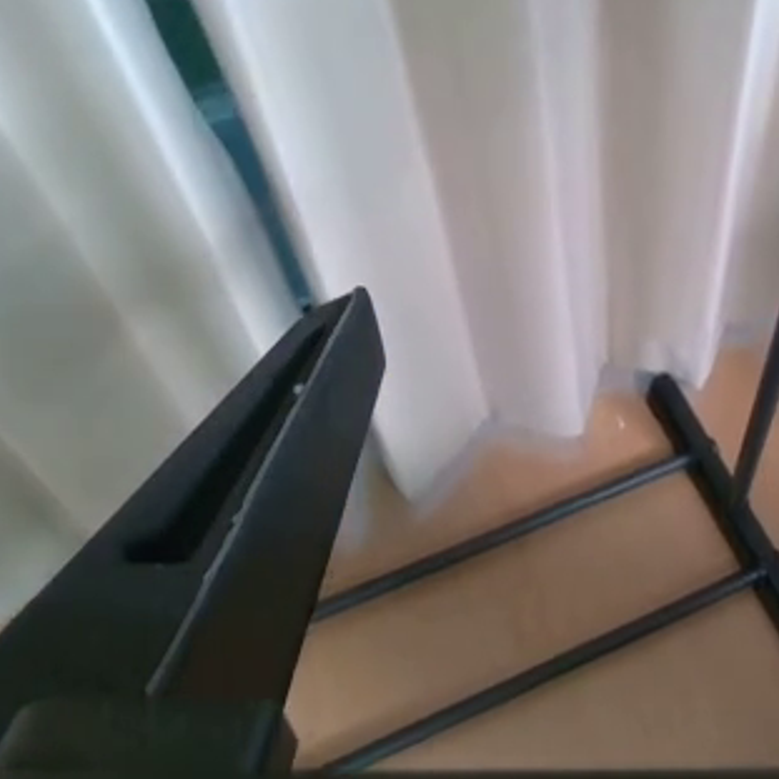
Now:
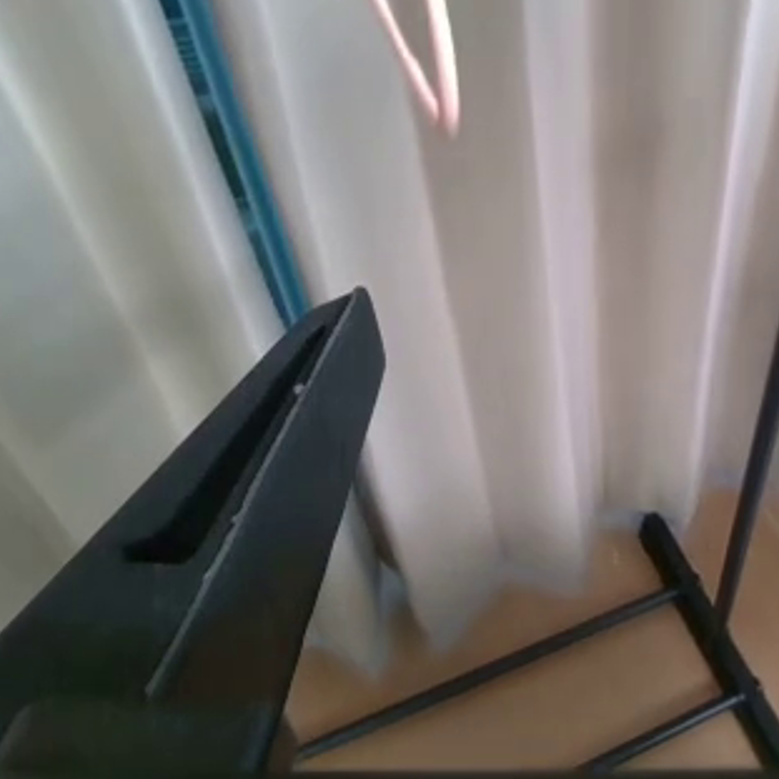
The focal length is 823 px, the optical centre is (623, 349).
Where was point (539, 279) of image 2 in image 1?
[525, 44]
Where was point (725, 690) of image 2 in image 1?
[743, 564]
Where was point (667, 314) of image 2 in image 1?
[686, 117]
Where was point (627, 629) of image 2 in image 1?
[633, 499]
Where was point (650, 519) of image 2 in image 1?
[659, 381]
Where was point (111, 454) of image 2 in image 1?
out of view
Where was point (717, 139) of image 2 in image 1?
out of view
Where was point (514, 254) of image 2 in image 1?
[492, 7]
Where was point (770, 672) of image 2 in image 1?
out of view
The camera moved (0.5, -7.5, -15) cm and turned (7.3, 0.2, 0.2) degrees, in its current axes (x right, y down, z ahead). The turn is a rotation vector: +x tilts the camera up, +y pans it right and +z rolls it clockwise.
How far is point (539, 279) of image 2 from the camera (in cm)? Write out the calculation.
Match in image 1: (525, 44)
Lens distortion: small
Without the rotation = (525, 44) rotated by (-7.3, -0.2, -0.2) degrees = (525, 159)
Disparity in y = 159 - 279 = -120 px
Pixels from centre = 159 - 349 = -190 px
Depth = (focal length * move down - pixels from centre * move ahead) / disparity = (823 * (-7.5) - (-190) * (-15)) / (-120) = (-6172.5 - 2850) / (-120) = -9022.5 / (-120) = 75.2 cm
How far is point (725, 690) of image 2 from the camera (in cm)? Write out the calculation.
Match in image 1: (743, 564)
Lens distortion: small
Without the rotation = (743, 564) rotated by (-7.3, -0.2, -0.2) degrees = (746, 680)
Disparity in x = 746 - 725 = 21 px
Pixels from centre = 746 - 623 = 123 px
Depth = (focal length * move right - pixels from centre * move ahead) / disparity = (823 * 0.5 - 123 * (-15)) / 21 = (411.5 - (-1845)) / 21 = 2256.5 / 21 = 107.5 cm
